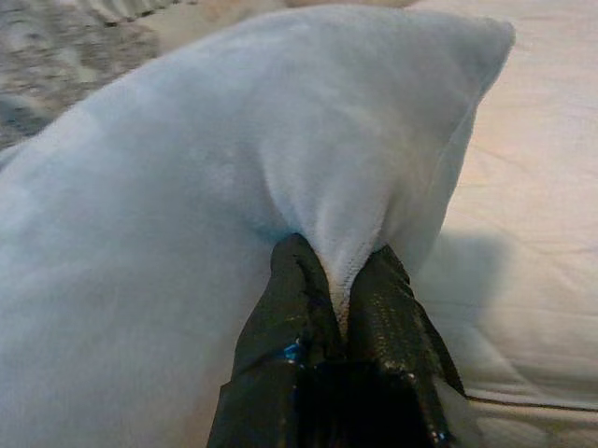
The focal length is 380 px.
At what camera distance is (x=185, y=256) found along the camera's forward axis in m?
0.104

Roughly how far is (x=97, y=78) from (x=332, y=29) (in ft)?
1.678

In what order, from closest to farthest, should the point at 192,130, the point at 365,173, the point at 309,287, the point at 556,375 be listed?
the point at 309,287 → the point at 365,173 → the point at 192,130 → the point at 556,375

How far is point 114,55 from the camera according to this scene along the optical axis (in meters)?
0.562

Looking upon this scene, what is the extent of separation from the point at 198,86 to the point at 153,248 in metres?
0.051

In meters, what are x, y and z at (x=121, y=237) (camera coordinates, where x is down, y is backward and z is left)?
(0.004, -0.105, 0.049)

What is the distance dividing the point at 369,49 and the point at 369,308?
99 mm

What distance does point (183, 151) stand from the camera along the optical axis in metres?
0.110

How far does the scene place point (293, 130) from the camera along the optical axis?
0.102 meters

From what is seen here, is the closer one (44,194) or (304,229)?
(304,229)

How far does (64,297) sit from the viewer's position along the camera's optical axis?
95mm

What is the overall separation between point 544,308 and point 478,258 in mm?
65

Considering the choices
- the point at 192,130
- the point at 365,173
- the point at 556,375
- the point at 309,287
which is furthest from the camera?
the point at 556,375

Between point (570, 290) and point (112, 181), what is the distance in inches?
13.26

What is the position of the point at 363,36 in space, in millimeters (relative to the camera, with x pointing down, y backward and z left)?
(-65, -133, -22)

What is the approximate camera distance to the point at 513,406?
30.5 centimetres

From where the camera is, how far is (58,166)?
11.9 centimetres

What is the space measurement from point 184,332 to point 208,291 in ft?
0.039

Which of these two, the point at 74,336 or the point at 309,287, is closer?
the point at 309,287

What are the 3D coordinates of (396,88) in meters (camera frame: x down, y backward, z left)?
(-0.046, -0.131, -0.034)

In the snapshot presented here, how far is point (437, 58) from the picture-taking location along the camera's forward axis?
0.161 metres

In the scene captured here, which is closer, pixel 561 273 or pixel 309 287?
pixel 309 287

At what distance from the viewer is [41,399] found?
3.25 inches
